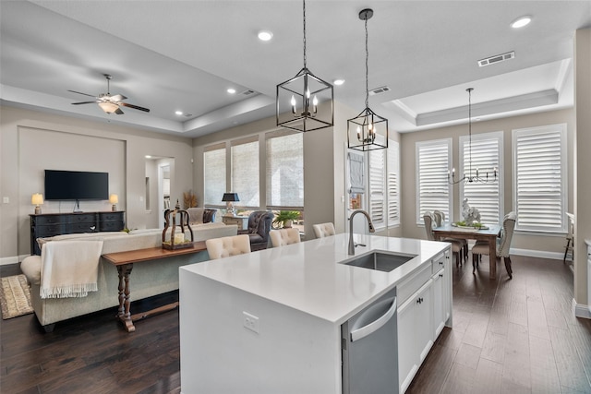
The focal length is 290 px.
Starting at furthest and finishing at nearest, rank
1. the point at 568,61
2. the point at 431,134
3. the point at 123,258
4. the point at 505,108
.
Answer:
the point at 431,134
the point at 505,108
the point at 568,61
the point at 123,258

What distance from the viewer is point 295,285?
5.07 ft

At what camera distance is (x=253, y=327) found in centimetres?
140

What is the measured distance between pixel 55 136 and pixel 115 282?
511cm

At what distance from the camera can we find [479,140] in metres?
6.45

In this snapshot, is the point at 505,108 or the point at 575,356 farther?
the point at 505,108

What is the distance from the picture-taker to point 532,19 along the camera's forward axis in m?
2.75

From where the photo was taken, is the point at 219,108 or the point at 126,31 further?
the point at 219,108

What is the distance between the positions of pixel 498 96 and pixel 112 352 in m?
7.16

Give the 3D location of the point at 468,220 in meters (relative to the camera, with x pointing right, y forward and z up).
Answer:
(3.14, 5.19, -0.42)

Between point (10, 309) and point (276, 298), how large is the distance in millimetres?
3894

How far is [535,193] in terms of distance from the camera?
5.78 m

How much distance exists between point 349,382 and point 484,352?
1.88m

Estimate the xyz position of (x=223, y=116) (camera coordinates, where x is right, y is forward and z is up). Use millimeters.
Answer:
(-1681, 6637, 1863)

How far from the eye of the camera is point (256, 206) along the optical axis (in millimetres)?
6852

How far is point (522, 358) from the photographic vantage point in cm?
231

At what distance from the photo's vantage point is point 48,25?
3314mm

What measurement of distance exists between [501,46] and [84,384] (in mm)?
5047

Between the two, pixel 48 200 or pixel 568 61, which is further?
pixel 48 200

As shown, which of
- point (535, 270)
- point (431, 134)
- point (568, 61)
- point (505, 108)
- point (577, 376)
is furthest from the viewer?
point (431, 134)

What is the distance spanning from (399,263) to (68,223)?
6.74 metres

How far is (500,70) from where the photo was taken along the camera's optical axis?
3.85 meters

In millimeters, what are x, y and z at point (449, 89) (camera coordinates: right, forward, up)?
(2823, 5254, 1967)
